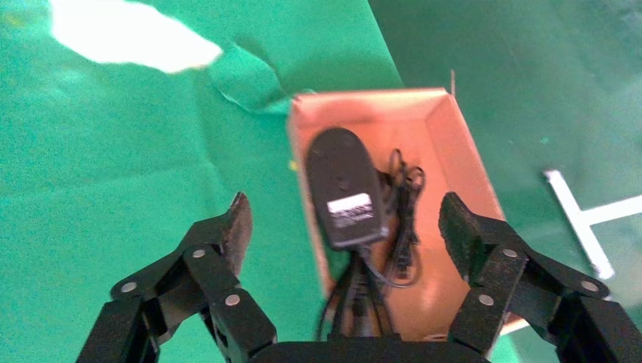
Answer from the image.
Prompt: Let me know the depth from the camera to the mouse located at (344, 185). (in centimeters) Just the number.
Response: 25.7

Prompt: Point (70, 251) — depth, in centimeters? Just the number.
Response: 25.3

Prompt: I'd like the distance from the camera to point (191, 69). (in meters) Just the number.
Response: 0.338

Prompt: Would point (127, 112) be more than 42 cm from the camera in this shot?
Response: No.

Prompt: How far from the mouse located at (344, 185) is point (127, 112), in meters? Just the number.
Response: 0.215

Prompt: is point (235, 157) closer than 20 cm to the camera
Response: No.

